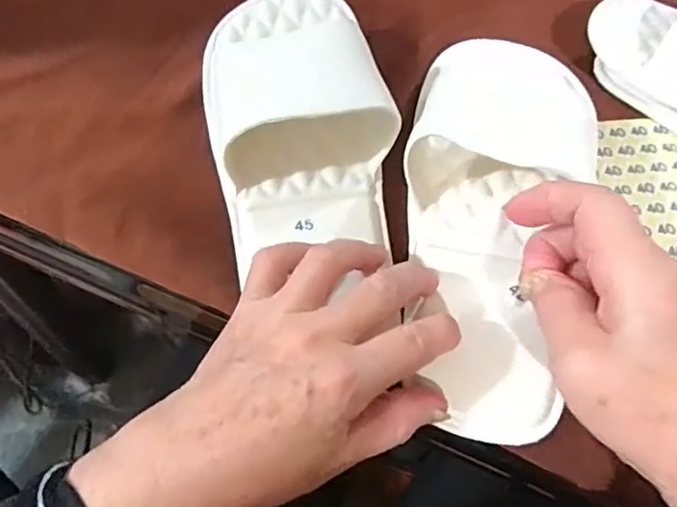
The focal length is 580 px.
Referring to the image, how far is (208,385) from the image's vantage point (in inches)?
9.80

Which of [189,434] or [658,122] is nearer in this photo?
[189,434]

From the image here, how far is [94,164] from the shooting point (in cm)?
34.2

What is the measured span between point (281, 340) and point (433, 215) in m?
0.126

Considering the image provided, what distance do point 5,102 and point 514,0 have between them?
368mm

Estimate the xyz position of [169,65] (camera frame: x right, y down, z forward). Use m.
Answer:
(-0.120, -0.133, 0.396)

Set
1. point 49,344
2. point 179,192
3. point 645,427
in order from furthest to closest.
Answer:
point 49,344
point 179,192
point 645,427

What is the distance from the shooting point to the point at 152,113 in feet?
1.216

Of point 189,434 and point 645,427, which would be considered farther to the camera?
point 189,434

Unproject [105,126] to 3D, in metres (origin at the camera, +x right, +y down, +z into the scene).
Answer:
(-0.151, -0.082, 0.358)

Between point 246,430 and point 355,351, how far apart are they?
0.178 ft

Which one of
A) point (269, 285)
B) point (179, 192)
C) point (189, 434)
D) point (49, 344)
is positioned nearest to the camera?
point (189, 434)

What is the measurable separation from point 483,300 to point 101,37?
32.9 cm

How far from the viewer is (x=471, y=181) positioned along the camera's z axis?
336 mm

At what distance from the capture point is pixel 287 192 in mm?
322

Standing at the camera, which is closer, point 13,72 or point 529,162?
point 529,162

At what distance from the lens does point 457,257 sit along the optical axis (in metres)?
0.314

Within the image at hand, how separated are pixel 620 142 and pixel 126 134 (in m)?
0.309

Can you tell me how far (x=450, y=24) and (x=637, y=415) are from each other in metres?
0.300

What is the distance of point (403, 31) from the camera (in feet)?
1.352

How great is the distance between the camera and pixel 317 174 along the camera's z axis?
32.8cm

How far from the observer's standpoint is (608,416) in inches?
8.58

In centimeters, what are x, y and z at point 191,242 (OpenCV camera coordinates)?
(-8.6, -0.6, 32.8)
